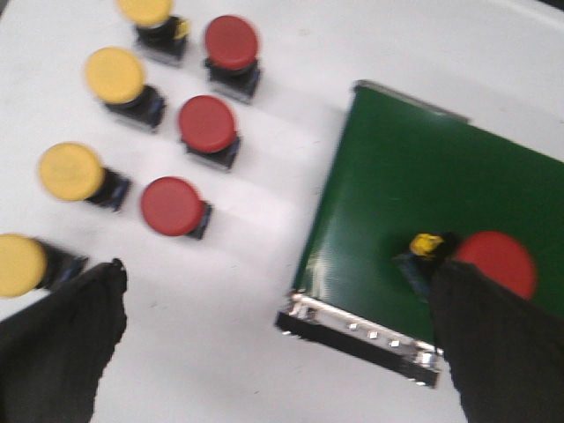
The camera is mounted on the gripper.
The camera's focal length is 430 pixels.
**Question:** Splitting the image down the middle, would the right piece hold less or more of the yellow cap at (71,171) than the left piece?
**Answer:** less

**Question:** If rows were numbered upward starting from the bottom edge, which of the yellow button at (22,255) or the yellow cap at (71,171) would be in a higher-numbered row?
**Answer:** the yellow cap

**Question:** Reading this photo left to right like a line of text, which comes first, the yellow cap at (71,171) or the red button at (171,203)?
**Answer:** the yellow cap

**Question:** Which direction would be a mistaken instruction for sliding from the yellow button at (22,255) over to the red button at (171,203) in this image, left or right?
**Answer:** left

